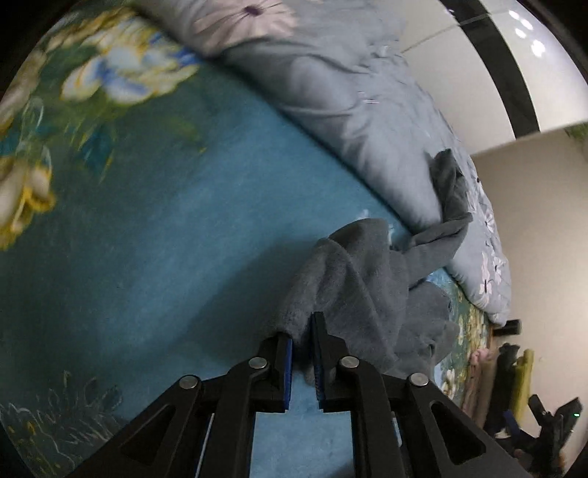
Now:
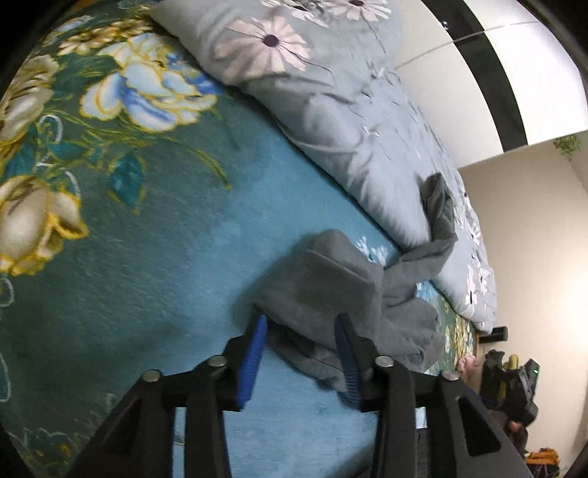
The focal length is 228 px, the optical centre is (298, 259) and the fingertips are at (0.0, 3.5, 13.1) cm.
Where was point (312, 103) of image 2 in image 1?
[298, 64]
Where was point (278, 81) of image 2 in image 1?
[259, 45]
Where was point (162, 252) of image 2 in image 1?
[123, 219]
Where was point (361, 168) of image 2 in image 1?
[358, 133]
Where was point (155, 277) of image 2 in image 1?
[114, 246]
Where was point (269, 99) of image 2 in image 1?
[251, 65]
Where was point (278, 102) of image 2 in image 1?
[260, 66]
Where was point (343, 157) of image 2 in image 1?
[336, 120]
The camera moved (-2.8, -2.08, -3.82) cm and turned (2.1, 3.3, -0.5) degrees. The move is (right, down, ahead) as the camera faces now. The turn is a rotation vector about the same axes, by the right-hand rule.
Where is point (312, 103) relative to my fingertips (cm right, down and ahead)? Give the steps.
Same point in image 1: (298, 64)
Lens distortion: too large to triangulate
Depth ≈ 23.4 cm
Right of the camera ≈ 1.9 cm
Down from the camera ≈ -19.4 cm
Offset = (right, down, depth) - fingertips = (1.9, -19.4, 23.4) - (0.0, 3.5, 13.1) = (1.9, -22.9, 10.3) cm
Is that point where the fingertips would close? no
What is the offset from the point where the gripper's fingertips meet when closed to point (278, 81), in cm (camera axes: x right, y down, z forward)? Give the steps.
Same point in image 1: (259, 45)
Lens distortion: too large to triangulate
Depth ≈ 21.4 cm
Right of the camera ≈ -2.4 cm
Down from the camera ≈ -21.7 cm
Offset = (right, down, depth) - fingertips = (-2.4, -21.7, 21.4) - (0.0, 3.5, 13.1) = (-2.4, -25.2, 8.3) cm
Is that point where the fingertips would close? no
